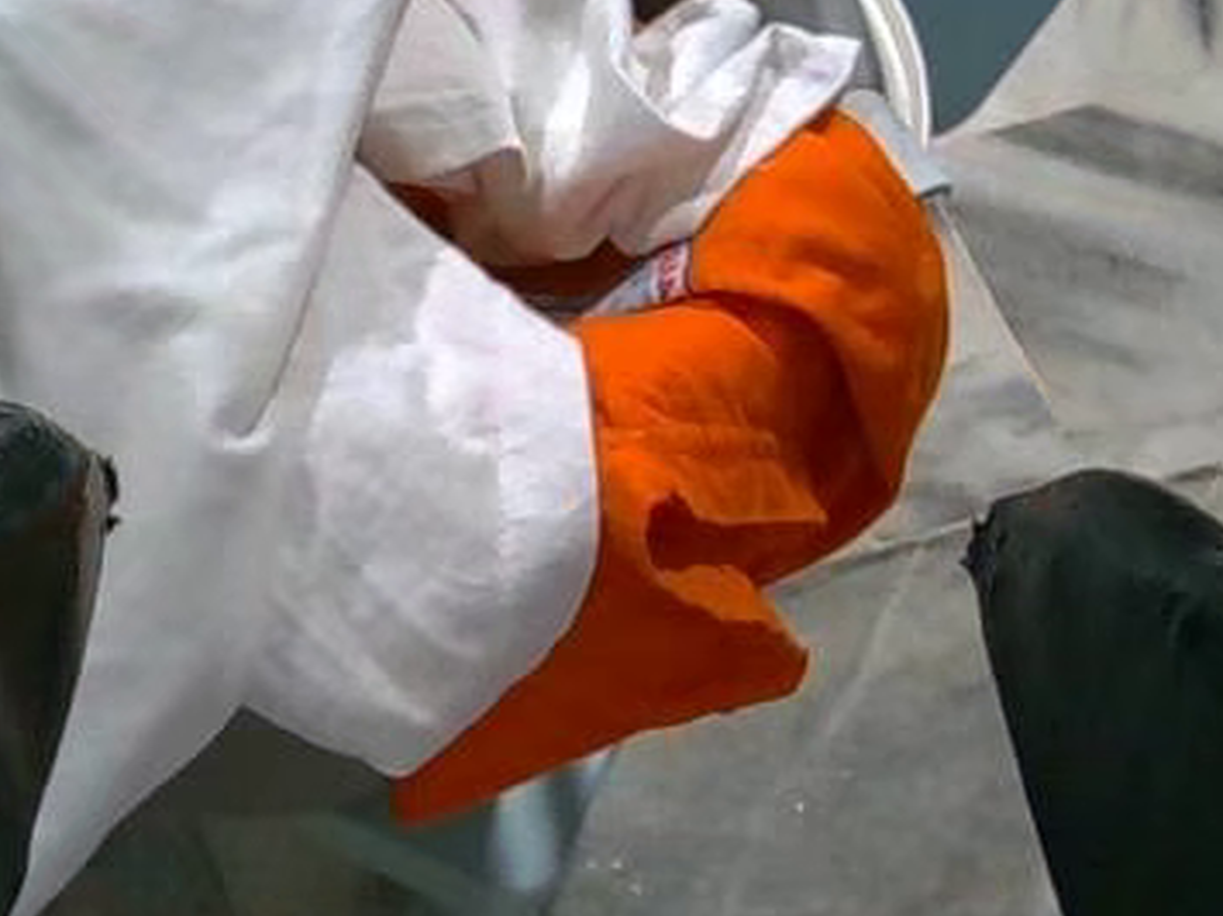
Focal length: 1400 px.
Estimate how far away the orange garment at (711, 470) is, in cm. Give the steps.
Actual size ≈ 15.5 cm
Endpoints: (607, 745), (847, 114)
Apparent size = √((847 − 607)² + (745 − 114)²) = 675 px
Depth = focal length × actual size ÷ apparent size = 1400 × 15.5 ÷ 675 = 32.1 cm
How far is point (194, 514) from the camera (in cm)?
24.6
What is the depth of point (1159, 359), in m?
1.106
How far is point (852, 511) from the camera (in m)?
0.335
